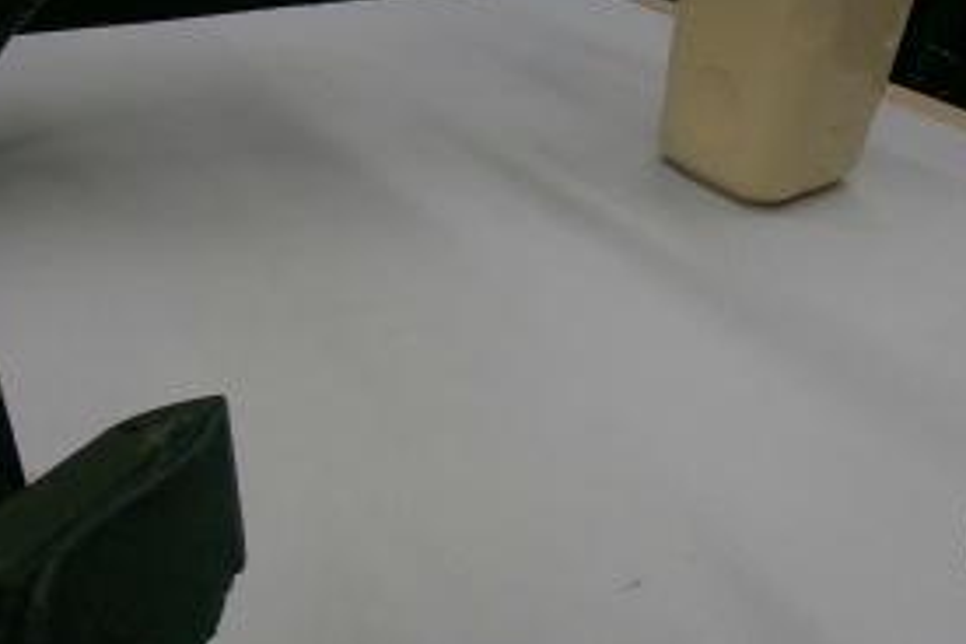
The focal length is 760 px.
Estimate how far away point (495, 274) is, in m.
0.302
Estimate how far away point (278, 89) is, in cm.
44.5
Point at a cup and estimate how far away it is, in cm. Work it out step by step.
Pixel: (782, 75)
Endpoints: (669, 57), (884, 87)
Apparent size = √((884 - 669)² + (87 - 57)²) = 217 px
Real size ≈ 9.7 cm
Distance = focal length × real size / apparent size = 760 × 9.7 / 217 = 34.0 cm
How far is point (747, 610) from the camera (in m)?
0.188
